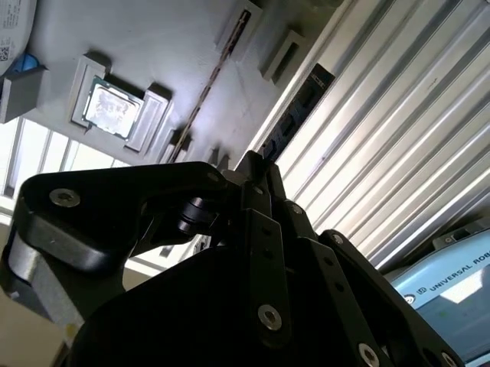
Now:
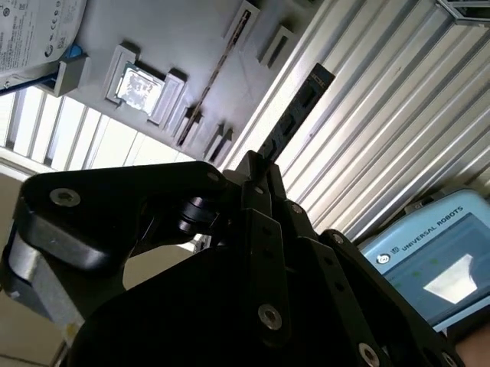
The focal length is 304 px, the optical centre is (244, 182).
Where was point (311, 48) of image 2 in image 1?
[327, 57]
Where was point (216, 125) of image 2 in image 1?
[209, 149]
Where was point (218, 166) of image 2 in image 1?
hidden
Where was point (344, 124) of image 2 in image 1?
[365, 146]
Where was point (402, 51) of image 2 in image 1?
[439, 59]
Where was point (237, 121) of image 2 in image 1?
[235, 146]
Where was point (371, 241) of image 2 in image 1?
[393, 280]
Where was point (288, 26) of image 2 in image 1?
[298, 29]
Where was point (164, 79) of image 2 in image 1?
[142, 97]
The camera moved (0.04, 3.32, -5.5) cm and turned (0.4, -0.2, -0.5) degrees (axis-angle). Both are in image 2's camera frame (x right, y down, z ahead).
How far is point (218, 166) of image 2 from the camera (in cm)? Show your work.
In image 1: hidden, so can't triangulate
Depth: about 33.7 cm
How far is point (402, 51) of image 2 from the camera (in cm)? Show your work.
In image 1: (439, 59)
Lens distortion: small
Corrected for the turn = (439, 59) rotated by (-0.4, 0.2, 0.5) degrees = (441, 63)
Disparity in x = 441 - 402 = 39 px
Pixels from centre = 441 - 244 = 197 px
Depth = (focal length * move right - pixels from centre * move ahead) / disparity = (304 * 0.04 - 197 * (-5.5)) / 39 = (12.16 - (-1083.5)) / 39 = 1095.66 / 39 = 28.1 cm
